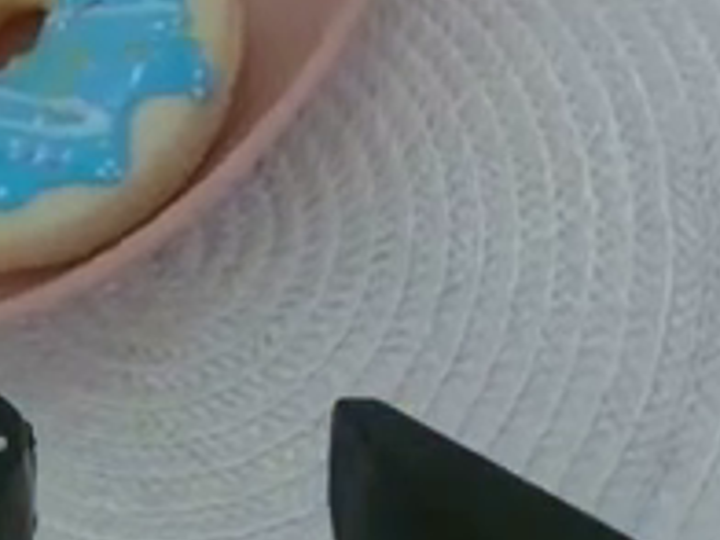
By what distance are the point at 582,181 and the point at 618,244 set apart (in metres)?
0.01

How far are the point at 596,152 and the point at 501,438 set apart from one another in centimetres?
5.0

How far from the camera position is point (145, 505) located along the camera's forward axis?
200 millimetres

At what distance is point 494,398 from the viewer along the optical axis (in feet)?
0.65

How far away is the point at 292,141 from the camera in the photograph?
0.712 feet

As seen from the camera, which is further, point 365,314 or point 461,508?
point 365,314

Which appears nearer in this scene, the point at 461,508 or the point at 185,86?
the point at 461,508

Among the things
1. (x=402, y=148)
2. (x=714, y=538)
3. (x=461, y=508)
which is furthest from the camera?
(x=402, y=148)

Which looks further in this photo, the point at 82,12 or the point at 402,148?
the point at 402,148

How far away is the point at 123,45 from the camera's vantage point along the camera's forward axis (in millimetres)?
189

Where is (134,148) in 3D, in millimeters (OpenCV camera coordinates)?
(-36, -19, 188)

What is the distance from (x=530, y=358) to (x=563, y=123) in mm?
41

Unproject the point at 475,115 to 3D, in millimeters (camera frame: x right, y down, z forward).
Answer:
(19, -26, 214)

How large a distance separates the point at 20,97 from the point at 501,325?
8.6cm

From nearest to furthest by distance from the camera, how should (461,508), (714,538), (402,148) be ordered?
1. (461,508)
2. (714,538)
3. (402,148)

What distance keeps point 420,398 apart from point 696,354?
1.62 inches

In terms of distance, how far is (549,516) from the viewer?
0.09 metres

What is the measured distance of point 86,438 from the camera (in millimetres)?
205

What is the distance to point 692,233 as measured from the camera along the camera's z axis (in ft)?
0.67

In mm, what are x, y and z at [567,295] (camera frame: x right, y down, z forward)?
(31, 4, 202)

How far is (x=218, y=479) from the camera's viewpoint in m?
0.20

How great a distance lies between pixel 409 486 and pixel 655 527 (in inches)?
4.35

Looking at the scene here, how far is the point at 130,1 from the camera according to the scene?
0.19 metres
